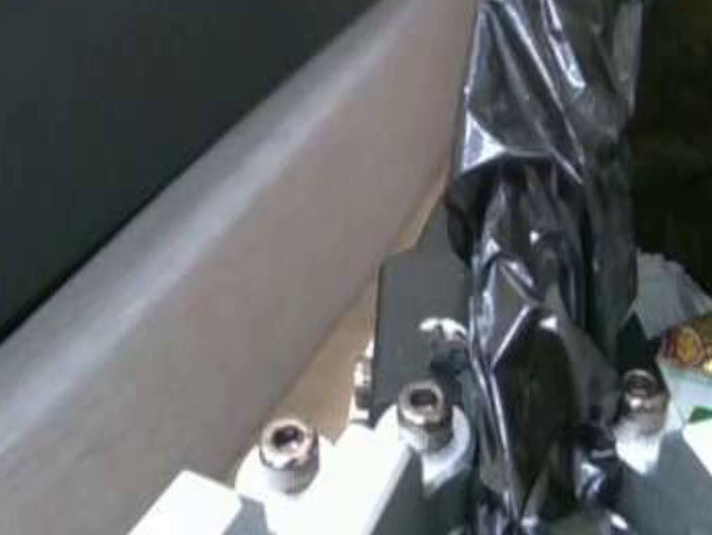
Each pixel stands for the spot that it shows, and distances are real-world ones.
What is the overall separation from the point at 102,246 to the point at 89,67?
87 mm

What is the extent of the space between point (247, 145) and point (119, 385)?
0.146 meters

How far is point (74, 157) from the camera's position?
0.390 m

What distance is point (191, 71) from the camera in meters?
0.429

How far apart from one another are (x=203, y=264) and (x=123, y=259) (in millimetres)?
51

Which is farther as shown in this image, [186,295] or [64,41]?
[186,295]

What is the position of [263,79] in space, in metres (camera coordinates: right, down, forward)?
(-0.065, -0.100, 0.477)

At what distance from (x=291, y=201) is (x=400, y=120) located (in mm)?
128

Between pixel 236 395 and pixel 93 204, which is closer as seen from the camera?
pixel 93 204

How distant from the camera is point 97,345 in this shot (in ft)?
1.322

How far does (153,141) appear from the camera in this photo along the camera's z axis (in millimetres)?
426

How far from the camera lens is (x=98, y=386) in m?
0.409

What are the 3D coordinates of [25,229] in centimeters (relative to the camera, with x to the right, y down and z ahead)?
(-18.4, -1.6, 38.2)

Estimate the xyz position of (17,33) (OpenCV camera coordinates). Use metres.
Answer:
(-0.170, -0.088, 0.342)

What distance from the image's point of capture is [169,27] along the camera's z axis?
1.335 ft

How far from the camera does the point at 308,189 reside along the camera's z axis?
515mm

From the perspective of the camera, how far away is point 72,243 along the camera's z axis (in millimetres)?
406

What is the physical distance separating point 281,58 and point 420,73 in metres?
0.140

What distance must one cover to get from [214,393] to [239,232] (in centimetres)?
9.4

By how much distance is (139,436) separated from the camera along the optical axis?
17.68 inches
